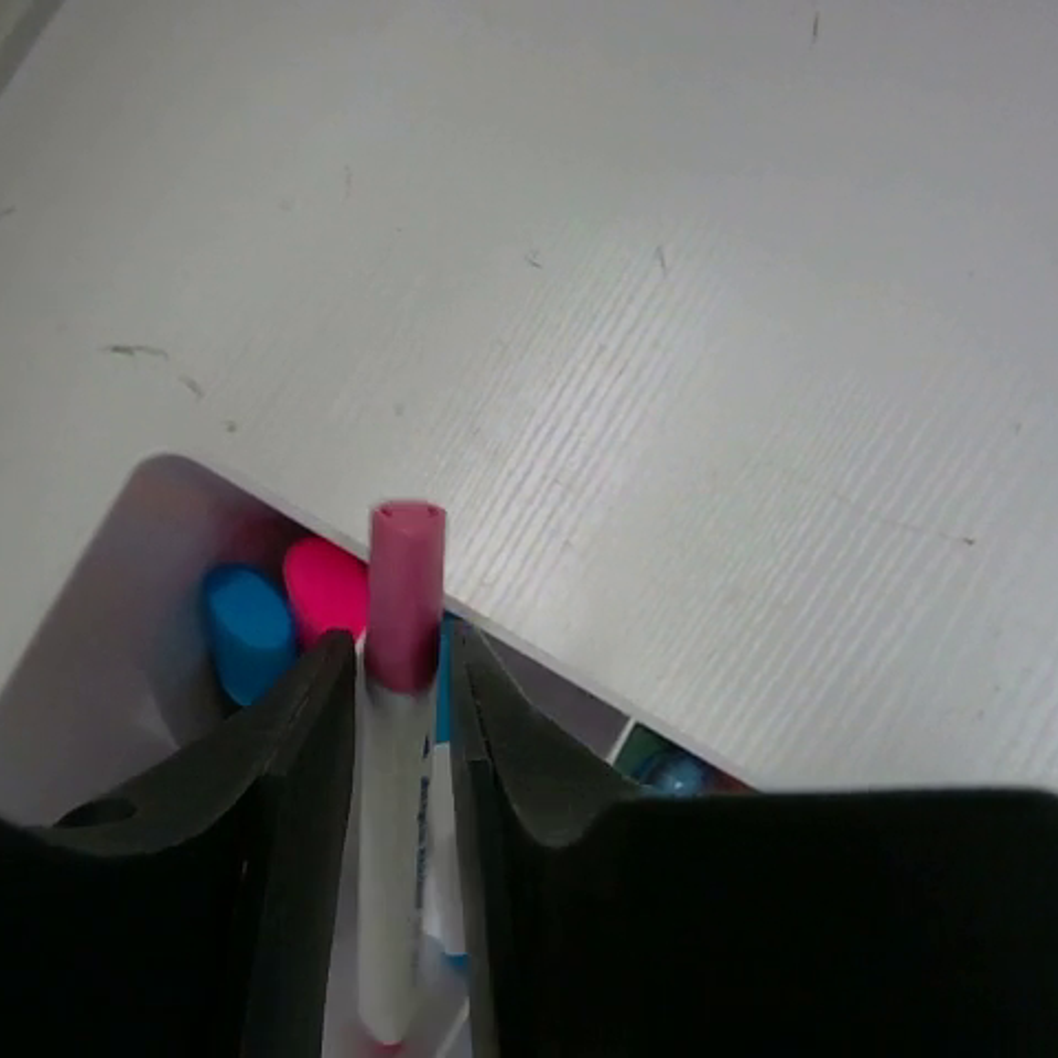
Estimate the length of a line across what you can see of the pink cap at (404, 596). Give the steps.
Actual size: about 1.1 cm
Edge pixels: (370, 596), (442, 598)
Size in pixels = sqrt((442 - 370)^2 + (598 - 596)^2) = 72 px
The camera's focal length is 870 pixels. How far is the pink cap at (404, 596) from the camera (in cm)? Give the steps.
Depth = focal length * actual size / size in pixels = 870 * 1.1 / 72 = 13.3 cm
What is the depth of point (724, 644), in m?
0.26
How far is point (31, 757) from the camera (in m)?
0.17
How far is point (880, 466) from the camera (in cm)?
25.4
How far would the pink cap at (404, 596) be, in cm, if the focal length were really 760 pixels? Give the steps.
Depth = focal length * actual size / size in pixels = 760 * 1.1 / 72 = 11.6 cm
